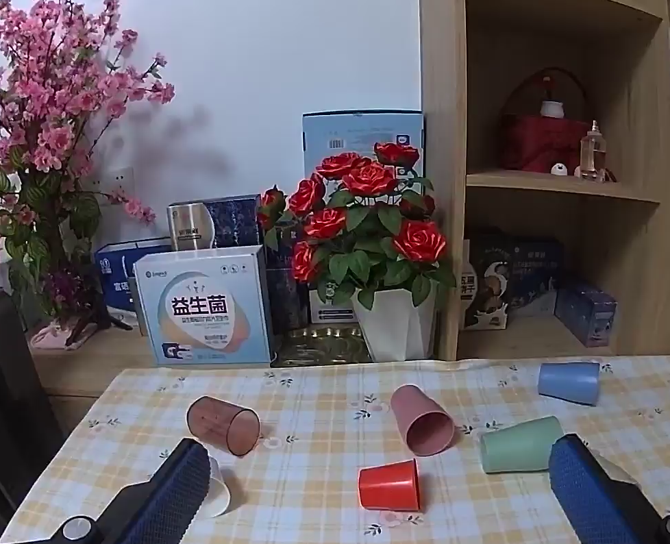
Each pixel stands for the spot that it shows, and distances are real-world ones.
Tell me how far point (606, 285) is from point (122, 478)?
3.403 feet

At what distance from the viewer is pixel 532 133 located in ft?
2.658

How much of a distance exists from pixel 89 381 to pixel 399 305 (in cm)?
70.2

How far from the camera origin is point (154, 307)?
833 millimetres

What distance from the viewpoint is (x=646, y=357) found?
708 mm

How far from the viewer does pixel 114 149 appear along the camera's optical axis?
1.032 metres

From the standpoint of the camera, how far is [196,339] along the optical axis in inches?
33.61

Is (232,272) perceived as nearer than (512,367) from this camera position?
No

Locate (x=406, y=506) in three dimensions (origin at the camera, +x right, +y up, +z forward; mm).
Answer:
(77, -264, 418)

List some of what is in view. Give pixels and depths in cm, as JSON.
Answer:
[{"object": "red cup", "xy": [390, 485], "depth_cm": 42.3}, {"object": "green cup", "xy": [516, 444], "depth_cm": 46.1}]

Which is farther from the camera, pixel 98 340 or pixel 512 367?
pixel 98 340

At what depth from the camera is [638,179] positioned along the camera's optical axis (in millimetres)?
691

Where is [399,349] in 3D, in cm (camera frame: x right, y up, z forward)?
(11.8, -14.3, 76.4)

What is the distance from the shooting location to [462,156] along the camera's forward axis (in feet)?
2.081

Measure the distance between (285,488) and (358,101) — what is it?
33.49 inches

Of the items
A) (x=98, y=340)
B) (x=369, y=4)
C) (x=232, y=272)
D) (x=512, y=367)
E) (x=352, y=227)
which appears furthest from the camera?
(x=98, y=340)

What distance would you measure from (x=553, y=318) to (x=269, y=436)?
2.572ft

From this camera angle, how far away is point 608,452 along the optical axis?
479 mm
